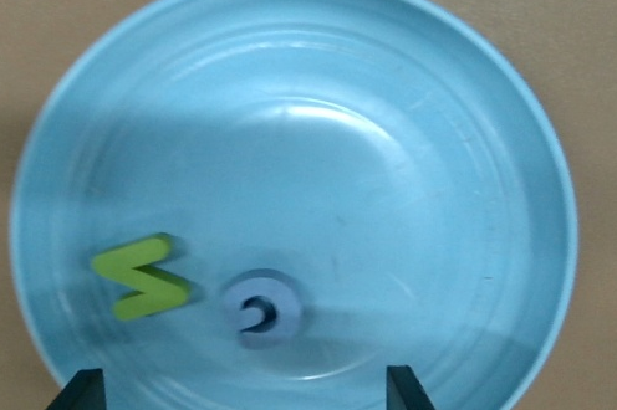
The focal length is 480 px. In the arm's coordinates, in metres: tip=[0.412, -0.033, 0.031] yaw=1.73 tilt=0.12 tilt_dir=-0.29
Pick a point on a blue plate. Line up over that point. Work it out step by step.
Blue plate: at (317, 129)
Spot straight below the gripper: (253, 335)
Gap right in the picture ≈ 0.025 m
Gap up in the picture ≈ 0.081 m
Picture right, in the arm's axes = (cos(yaw), sin(yaw)) = (cos(1.73), sin(1.73)) = (-0.159, 0.987)
Picture up, in the arm's axes = (-sin(yaw), cos(yaw)) = (-0.987, -0.159)
Move = gap right * picture right + gap up * picture up = 0.025 * (-0.159, 0.987) + 0.081 * (-0.987, -0.159) = (-0.084, 0.012) m
Target = tip + move = (0.412, -0.033) + (-0.084, 0.012) = (0.328, -0.021) m
Distance to move = sqrt((-0.084)^2 + 0.012^2) = 0.085 m
Already lined up (within 0.02 m)? 0.085 >= 0.02, so no
